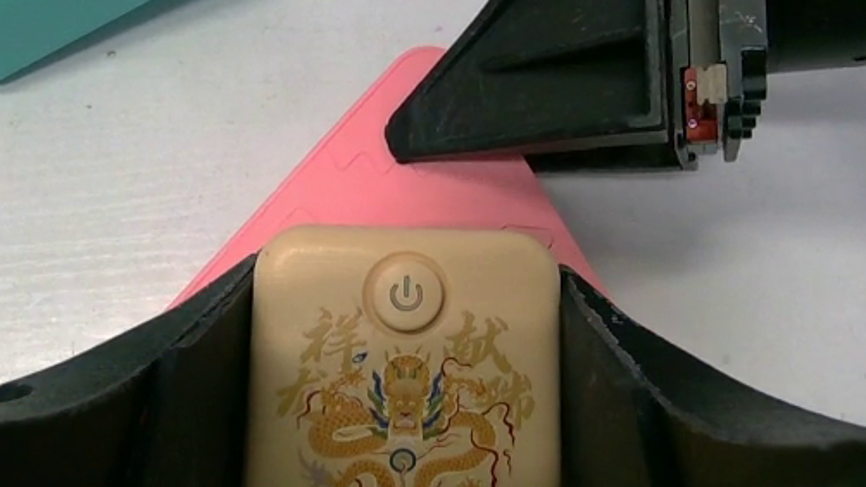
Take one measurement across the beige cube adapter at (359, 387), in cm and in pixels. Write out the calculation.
Actual span ≈ 5.4 cm
Edges: (251, 387), (558, 387)
Span in the image = 558 - 251 = 307 px
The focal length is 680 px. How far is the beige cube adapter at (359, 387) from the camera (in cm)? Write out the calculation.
Distance from the camera = focal length · actual span / span in the image = 680 · 5.4 / 307 = 12.0 cm
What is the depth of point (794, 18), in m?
0.164
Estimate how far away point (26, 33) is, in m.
0.221
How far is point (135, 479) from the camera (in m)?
0.079
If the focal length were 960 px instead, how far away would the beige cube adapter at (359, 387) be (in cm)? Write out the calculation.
Distance from the camera = focal length · actual span / span in the image = 960 · 5.4 / 307 = 16.9 cm
